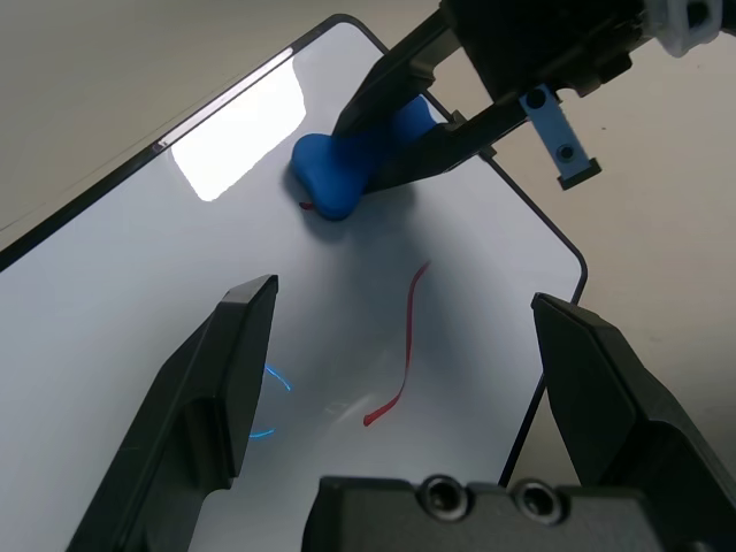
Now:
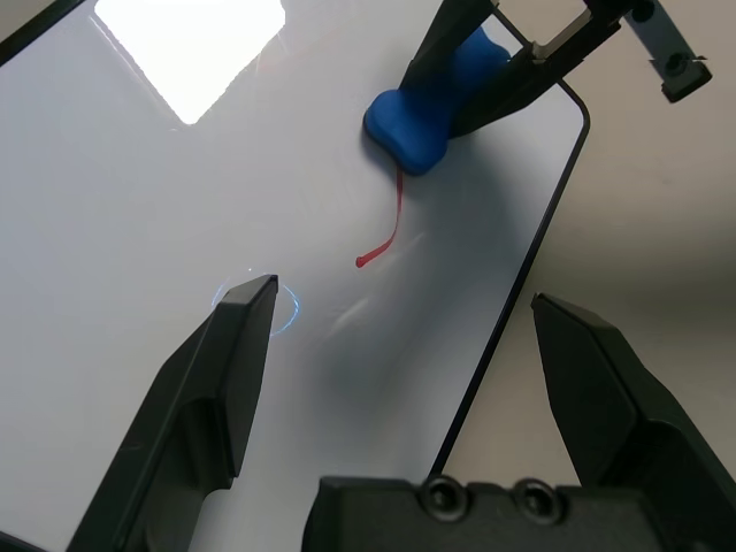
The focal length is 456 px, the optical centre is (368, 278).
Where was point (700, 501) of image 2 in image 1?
on the gripper
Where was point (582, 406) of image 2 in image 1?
on the gripper
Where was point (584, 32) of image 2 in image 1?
moved
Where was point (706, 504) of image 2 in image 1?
on the gripper
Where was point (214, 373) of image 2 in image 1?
on the gripper
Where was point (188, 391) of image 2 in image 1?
on the gripper
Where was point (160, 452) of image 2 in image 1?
on the gripper
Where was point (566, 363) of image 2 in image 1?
on the gripper
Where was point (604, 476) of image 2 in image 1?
on the gripper
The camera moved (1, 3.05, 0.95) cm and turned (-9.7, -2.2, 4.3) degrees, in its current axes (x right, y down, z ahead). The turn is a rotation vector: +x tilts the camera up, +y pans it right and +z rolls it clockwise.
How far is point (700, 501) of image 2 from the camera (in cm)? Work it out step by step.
In image 1: it moves with the camera, so can't triangulate
Depth ≈ 7.0 cm
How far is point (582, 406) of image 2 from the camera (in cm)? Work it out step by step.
In image 1: it moves with the camera, so can't triangulate
Depth ≈ 9.7 cm
